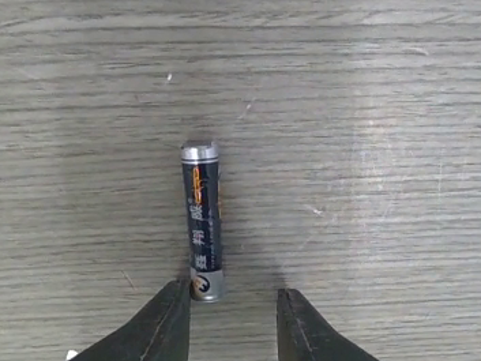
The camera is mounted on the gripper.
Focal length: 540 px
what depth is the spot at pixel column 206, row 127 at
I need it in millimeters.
141 mm
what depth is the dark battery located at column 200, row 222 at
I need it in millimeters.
137 mm
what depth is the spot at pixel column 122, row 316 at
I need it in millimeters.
149 mm
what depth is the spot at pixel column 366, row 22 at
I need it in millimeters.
140 mm
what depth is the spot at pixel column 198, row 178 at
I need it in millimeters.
135 mm
